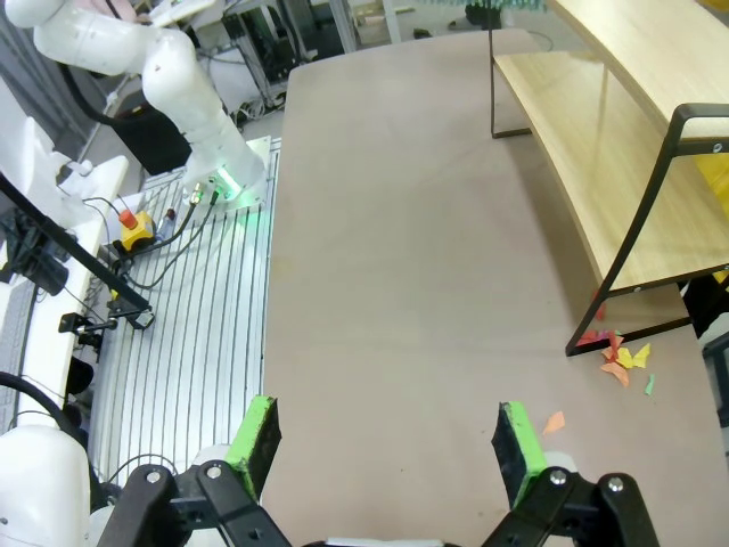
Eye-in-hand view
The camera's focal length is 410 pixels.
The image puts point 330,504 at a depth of 0.436m.
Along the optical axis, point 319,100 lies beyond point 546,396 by 0.383m.
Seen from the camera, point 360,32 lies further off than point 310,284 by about 1.995m.
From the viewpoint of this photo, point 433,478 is 0.428m away.
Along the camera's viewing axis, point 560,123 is 0.431m out.
